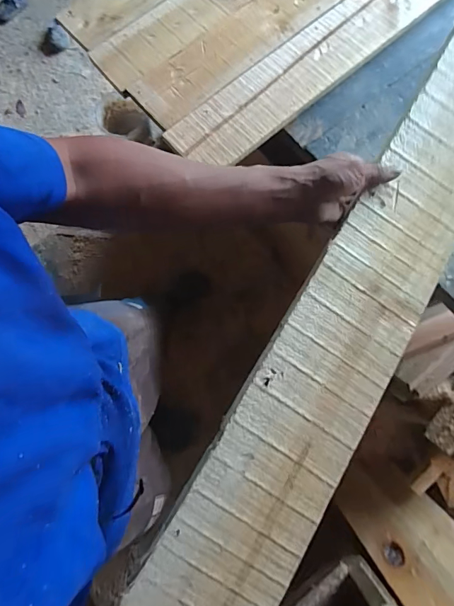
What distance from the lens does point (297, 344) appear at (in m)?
0.44

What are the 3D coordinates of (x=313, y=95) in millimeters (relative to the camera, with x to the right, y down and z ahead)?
(163, -394, 694)

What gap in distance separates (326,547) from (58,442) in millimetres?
1137

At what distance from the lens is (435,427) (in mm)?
1122

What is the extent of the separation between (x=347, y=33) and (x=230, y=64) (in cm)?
23.9

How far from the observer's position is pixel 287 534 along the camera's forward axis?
0.44 meters

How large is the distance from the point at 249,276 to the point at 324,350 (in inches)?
37.52

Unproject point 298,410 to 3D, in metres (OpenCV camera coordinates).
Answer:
(0.073, 0.103, 0.441)

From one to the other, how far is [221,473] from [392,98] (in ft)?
2.30

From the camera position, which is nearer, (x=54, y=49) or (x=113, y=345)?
(x=113, y=345)

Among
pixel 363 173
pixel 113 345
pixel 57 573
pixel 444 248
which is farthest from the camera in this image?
pixel 113 345

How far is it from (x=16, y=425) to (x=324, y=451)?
30.0 cm

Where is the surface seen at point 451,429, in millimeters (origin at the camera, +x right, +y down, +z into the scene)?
(563, 297, 1093)

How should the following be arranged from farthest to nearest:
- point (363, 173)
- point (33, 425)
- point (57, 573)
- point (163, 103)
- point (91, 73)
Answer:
point (91, 73) > point (163, 103) > point (363, 173) > point (57, 573) > point (33, 425)

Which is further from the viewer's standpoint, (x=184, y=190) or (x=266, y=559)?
(x=266, y=559)

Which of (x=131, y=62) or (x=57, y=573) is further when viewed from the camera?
(x=131, y=62)

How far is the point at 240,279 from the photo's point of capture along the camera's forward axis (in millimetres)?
1400

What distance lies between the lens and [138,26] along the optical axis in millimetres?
723

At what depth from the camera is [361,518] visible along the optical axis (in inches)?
48.80

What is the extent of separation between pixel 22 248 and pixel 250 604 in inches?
15.16

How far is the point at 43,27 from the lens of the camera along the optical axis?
1.64 m

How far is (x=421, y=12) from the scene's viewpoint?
2.351ft

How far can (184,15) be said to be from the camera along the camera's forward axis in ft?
2.38
